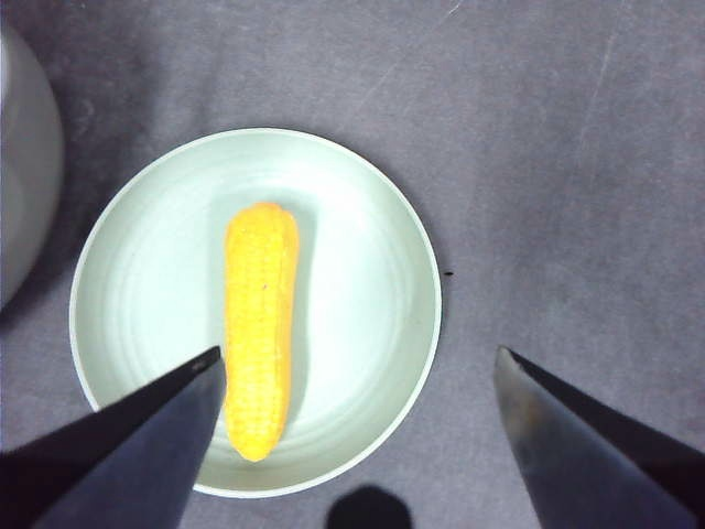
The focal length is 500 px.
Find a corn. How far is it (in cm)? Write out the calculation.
Pixel: (262, 234)
Edges: (260, 459), (261, 203)
Size in the image = sqrt((261 - 260)^2 + (459 - 203)^2) = 256 px
Actual size ≈ 13.3 cm
Depth = focal length * actual size / size in the image = 500 * 13.3 / 256 = 26.0 cm
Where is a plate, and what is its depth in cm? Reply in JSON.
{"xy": [145, 311], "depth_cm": 28.8}
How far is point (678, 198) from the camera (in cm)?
31.8
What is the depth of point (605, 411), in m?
0.096
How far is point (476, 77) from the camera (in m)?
0.331
